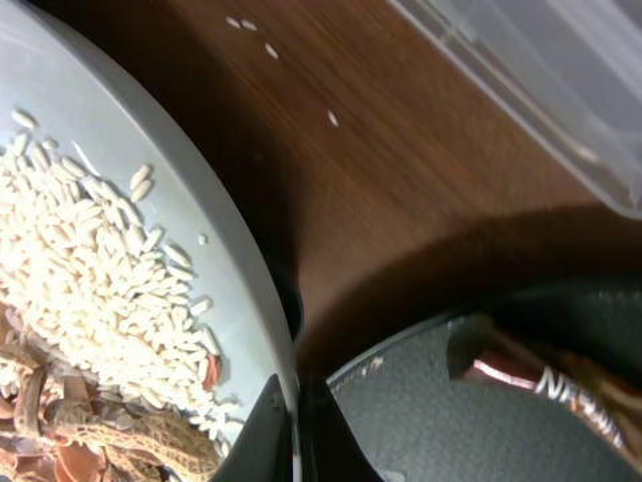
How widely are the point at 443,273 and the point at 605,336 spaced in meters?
0.082

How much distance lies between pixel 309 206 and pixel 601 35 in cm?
13.2

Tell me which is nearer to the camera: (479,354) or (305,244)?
(479,354)

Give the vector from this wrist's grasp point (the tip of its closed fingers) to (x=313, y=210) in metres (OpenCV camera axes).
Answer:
(0.002, -0.048, 0.112)

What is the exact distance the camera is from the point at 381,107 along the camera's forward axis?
7.56 inches

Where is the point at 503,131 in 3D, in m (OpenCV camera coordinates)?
(0.079, -0.047, 0.191)

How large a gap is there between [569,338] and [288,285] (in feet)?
0.451

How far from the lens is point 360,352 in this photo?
0.226 metres

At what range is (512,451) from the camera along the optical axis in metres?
0.231

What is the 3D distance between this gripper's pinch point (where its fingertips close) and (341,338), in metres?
0.131

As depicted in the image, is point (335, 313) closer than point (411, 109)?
No

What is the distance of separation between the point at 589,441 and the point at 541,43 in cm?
19.6

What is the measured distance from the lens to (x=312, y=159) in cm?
20.0

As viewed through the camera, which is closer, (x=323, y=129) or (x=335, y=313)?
(x=323, y=129)

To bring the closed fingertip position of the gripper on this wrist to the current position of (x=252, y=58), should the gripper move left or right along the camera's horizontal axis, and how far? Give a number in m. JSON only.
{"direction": "left", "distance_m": 0.025}

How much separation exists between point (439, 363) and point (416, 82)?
0.134 metres

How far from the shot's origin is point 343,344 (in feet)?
0.737

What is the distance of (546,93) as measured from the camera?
0.582ft

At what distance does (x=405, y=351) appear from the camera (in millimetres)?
220

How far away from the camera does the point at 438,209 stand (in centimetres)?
20.3

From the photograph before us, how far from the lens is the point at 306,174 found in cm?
20.2

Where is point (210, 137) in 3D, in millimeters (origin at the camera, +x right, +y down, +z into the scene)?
(-52, -48, 201)

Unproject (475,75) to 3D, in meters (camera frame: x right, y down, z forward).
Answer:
(0.065, -0.069, 0.185)

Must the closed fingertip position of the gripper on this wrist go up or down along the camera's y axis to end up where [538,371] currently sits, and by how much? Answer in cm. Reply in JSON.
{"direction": "down", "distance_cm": 2.0}

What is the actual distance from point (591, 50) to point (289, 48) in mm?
118
